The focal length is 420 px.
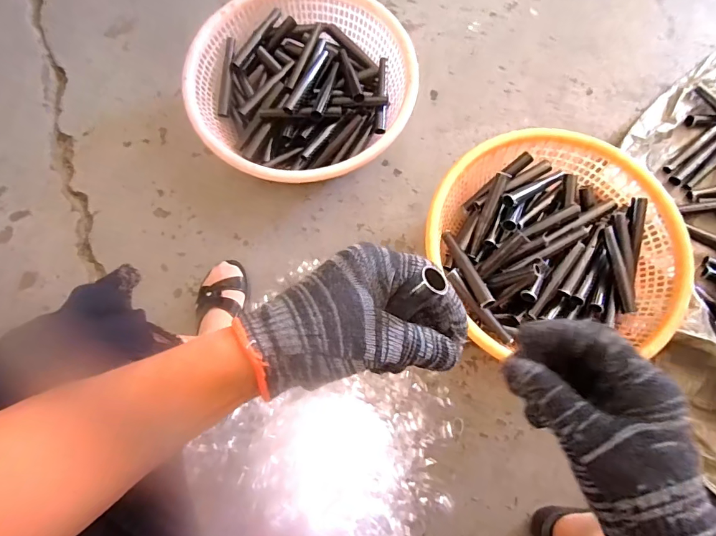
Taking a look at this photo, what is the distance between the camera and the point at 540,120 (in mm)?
846

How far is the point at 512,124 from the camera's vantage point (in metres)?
0.85

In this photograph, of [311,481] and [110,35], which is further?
[110,35]

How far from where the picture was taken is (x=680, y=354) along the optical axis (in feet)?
2.23

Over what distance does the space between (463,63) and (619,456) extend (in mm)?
875

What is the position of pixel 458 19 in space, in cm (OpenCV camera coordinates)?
(22.1, -54.6, 91.4)

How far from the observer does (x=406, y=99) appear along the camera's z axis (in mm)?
730

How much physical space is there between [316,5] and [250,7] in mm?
128

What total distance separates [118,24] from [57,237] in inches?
18.73

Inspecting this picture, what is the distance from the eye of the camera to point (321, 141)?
0.77 meters

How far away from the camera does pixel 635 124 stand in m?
0.82

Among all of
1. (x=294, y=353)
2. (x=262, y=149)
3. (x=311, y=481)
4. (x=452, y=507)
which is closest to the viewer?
(x=294, y=353)

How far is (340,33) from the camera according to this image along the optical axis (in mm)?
804

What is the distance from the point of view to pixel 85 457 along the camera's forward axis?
215 mm

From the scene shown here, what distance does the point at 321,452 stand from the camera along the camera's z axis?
1.836 feet

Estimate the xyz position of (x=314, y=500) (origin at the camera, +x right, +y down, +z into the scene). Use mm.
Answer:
(-52, 277, 496)

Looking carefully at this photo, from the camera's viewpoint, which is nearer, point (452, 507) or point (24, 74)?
point (452, 507)

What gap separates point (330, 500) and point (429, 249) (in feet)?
1.22

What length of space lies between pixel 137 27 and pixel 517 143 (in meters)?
0.81

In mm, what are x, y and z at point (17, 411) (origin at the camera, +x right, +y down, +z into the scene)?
(-179, 76, 219)

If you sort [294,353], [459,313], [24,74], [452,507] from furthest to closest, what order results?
[24,74] → [452,507] → [459,313] → [294,353]

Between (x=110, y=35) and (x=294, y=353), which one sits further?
(x=110, y=35)

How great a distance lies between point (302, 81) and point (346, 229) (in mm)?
280
